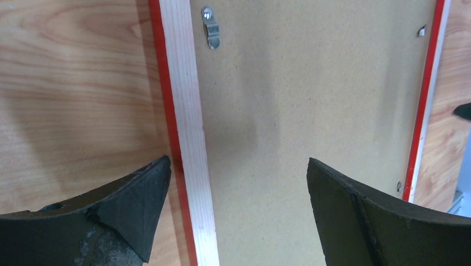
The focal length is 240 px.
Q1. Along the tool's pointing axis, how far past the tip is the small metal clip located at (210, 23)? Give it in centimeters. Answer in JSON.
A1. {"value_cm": 6.1}

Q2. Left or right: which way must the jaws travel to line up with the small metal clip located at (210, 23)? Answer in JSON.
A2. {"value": "left"}

